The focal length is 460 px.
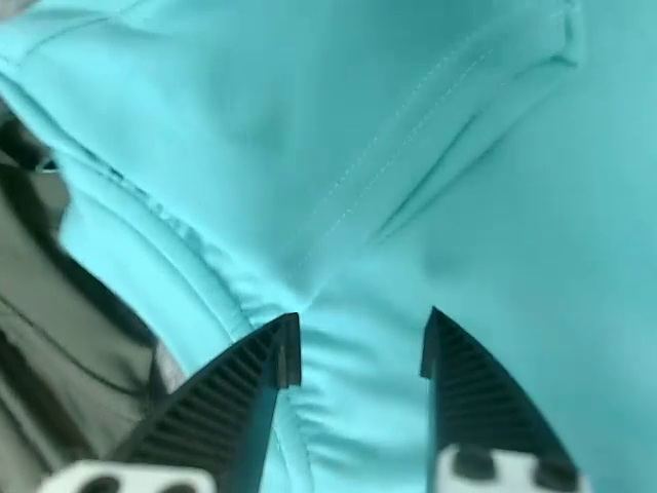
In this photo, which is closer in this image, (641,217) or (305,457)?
(641,217)

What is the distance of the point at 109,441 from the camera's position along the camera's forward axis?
6.04 inches

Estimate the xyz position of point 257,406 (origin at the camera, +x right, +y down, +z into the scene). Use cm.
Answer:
(-1.4, 3.3, 9.5)

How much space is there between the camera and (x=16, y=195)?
12.9 cm

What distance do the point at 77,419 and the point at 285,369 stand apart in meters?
0.08

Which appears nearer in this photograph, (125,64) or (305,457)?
(125,64)

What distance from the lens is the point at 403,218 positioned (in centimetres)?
14.2

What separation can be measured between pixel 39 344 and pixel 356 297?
3.87 inches

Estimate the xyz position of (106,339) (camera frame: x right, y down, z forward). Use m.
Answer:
(-0.069, 0.029, 0.146)

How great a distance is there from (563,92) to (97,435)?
0.583ft

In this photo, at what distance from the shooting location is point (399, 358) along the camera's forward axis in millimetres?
154

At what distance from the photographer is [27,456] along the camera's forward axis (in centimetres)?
14.5

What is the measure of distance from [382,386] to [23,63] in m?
0.14

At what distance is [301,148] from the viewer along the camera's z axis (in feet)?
0.45

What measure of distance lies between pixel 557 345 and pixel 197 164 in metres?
0.13

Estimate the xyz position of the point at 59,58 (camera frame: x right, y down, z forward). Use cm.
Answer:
(-7.3, -5.1, 12.6)

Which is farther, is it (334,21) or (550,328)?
(550,328)

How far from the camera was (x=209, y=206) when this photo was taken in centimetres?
13.8

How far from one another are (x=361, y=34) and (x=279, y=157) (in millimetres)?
41

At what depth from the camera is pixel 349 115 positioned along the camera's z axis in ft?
0.44

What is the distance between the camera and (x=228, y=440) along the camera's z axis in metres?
0.09
